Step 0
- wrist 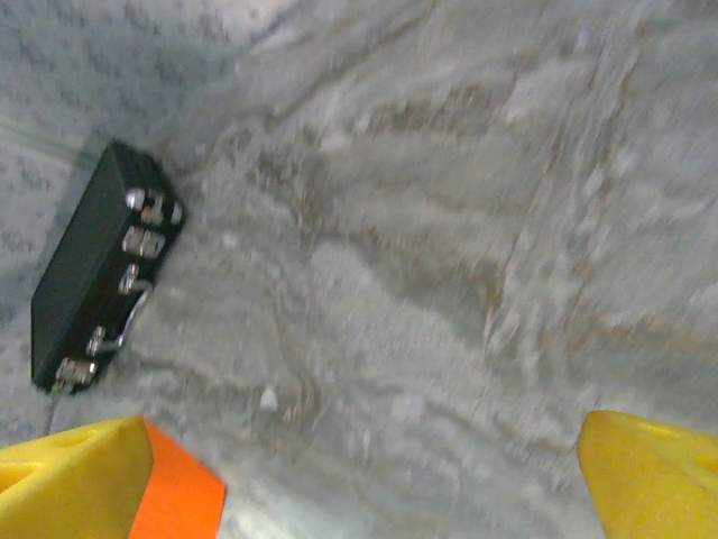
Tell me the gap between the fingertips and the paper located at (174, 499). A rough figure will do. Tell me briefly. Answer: About 15 inches.
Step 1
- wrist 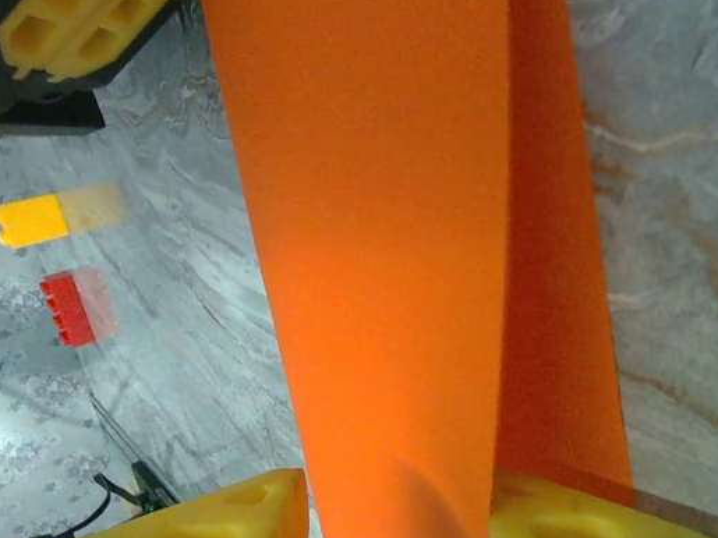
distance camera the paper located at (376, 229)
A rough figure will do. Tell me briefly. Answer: Close to 4 inches.
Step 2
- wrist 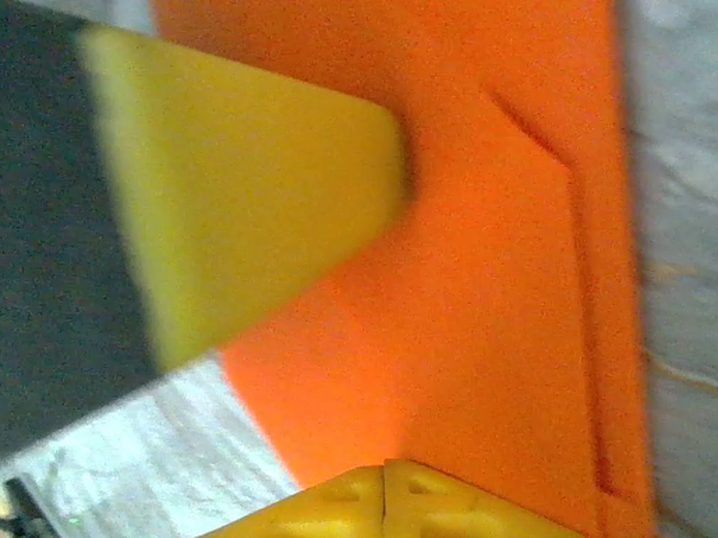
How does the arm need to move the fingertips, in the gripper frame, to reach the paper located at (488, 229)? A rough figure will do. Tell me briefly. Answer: 1 inch to the right, 2 inches up and 0 inches back, relative to the hand.
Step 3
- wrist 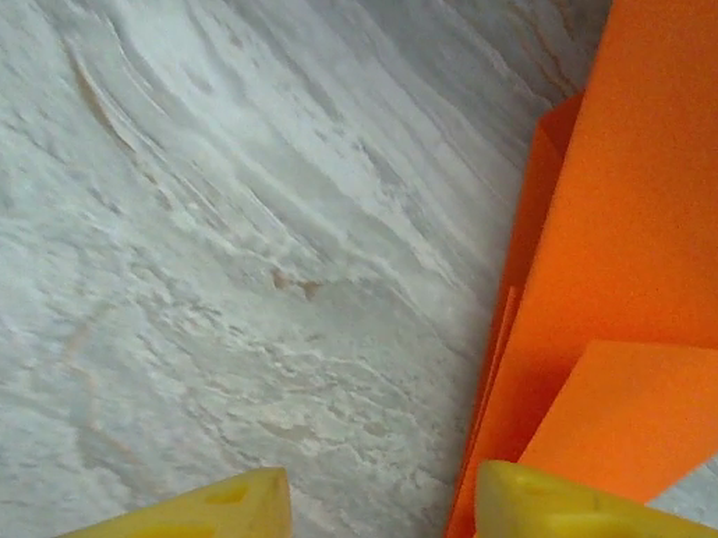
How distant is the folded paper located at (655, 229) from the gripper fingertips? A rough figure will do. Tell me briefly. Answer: About 3 inches.
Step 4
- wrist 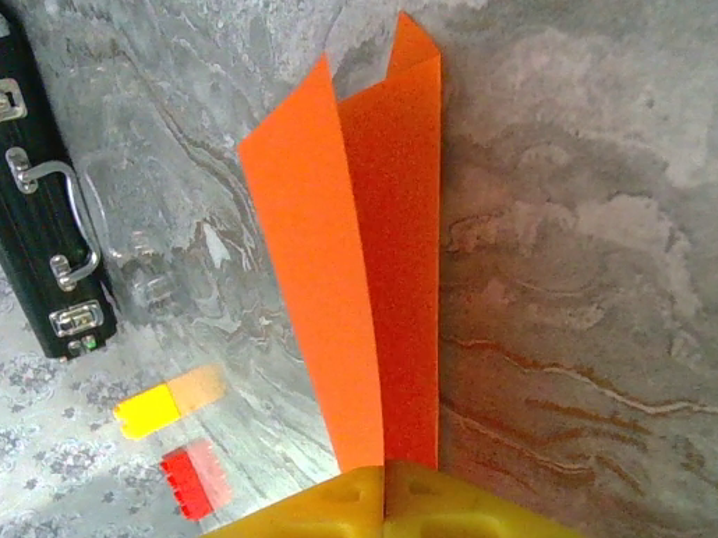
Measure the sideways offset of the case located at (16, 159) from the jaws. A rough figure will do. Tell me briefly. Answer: For the case located at (16, 159): 10 inches to the left.
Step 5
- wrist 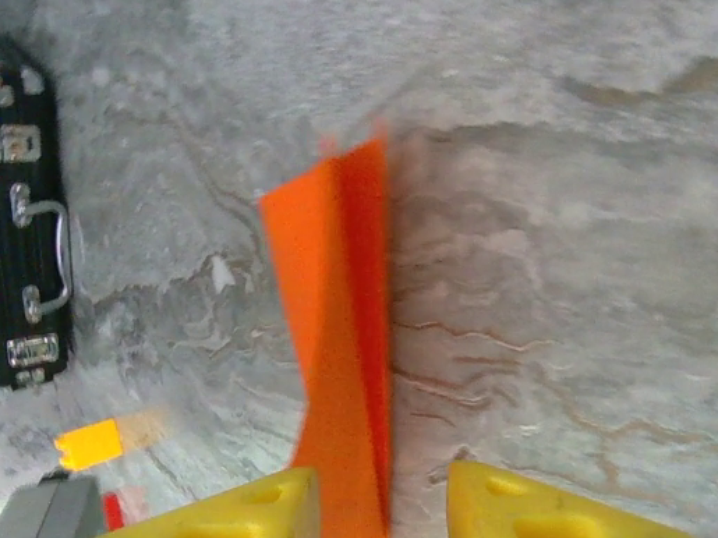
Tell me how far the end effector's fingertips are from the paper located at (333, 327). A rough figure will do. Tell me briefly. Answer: It's 4 inches.
